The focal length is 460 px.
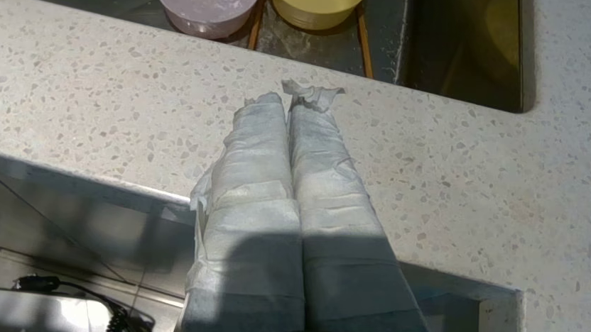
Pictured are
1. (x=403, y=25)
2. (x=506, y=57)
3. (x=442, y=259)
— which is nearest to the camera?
(x=442, y=259)

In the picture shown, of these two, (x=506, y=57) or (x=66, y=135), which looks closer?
(x=66, y=135)

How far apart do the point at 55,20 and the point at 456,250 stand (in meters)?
0.252

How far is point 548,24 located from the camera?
0.293 metres

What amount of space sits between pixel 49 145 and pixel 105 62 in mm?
57

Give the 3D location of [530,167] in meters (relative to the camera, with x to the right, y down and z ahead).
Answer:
(0.119, 0.000, 0.250)

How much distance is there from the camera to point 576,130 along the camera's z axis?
0.263 metres

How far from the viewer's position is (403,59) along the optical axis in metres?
0.536

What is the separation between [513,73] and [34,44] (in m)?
0.288

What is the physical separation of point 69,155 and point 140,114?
0.042 metres

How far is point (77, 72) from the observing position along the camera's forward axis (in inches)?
9.46

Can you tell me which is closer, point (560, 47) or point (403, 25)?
point (560, 47)

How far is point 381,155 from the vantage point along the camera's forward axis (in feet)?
0.790

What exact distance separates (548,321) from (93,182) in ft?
0.722

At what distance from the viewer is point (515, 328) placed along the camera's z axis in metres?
0.218

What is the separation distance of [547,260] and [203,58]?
0.201 meters

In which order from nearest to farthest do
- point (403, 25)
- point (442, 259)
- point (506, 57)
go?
point (442, 259)
point (506, 57)
point (403, 25)

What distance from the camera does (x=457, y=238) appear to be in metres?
0.228

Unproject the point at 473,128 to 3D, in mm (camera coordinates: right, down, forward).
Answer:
(93, -21, 255)

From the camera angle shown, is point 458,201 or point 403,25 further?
point 403,25

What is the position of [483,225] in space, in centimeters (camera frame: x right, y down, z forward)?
(8.9, 2.8, 23.3)

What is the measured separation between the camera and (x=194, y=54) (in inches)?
10.03

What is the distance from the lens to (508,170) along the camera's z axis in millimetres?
247
